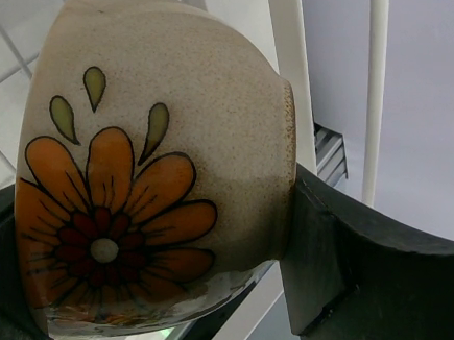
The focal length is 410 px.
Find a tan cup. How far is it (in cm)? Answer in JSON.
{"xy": [158, 152], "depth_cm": 9.2}
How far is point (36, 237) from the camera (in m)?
0.09
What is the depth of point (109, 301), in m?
0.10
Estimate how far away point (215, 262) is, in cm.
9.8
